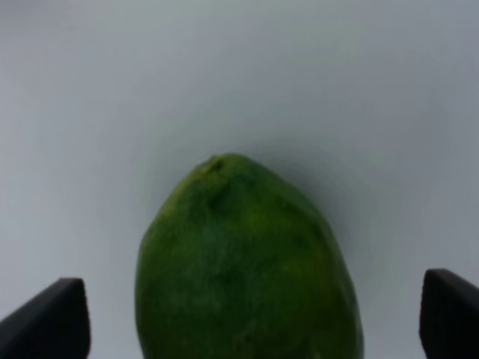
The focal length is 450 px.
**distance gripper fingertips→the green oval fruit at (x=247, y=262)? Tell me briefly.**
About 23 millimeters straight-line.

